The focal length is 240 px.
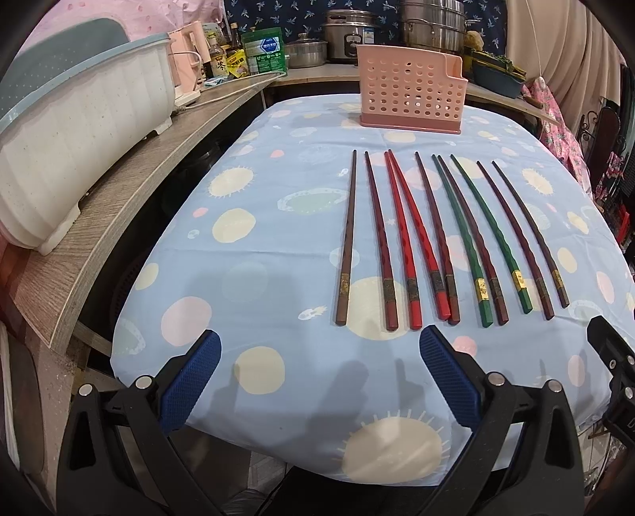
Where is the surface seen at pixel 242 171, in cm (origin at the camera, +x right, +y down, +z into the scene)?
(-10.2, -11.7, 30.5)

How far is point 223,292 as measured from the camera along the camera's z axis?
188mm

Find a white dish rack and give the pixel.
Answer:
(79, 139)

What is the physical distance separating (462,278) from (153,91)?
47.7 cm

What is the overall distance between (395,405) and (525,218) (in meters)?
0.249

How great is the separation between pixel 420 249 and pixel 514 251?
105mm

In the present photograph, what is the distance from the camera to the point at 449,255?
0.604 feet

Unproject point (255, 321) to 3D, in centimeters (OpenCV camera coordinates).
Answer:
(-4.5, 4.6, 17.0)

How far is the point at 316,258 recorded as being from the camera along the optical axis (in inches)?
7.90

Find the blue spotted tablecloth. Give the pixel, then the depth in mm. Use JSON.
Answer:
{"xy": [277, 254], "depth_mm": 208}

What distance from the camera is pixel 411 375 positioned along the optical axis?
0.134 meters

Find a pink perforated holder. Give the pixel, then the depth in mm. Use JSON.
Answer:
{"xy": [410, 90], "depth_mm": 298}

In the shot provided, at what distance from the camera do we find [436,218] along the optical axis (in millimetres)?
211

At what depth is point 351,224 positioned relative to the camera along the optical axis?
0.220 metres

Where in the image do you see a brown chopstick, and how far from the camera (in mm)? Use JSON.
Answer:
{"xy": [348, 238], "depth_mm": 209}

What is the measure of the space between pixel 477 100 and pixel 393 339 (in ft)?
2.844

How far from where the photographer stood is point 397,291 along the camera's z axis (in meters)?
0.174

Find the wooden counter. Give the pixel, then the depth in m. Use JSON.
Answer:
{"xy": [139, 191], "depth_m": 0.198}

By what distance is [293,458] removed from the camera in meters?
0.110

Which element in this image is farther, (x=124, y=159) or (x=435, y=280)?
(x=124, y=159)

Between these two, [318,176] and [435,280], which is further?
[318,176]

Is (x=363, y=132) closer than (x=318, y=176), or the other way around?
(x=318, y=176)
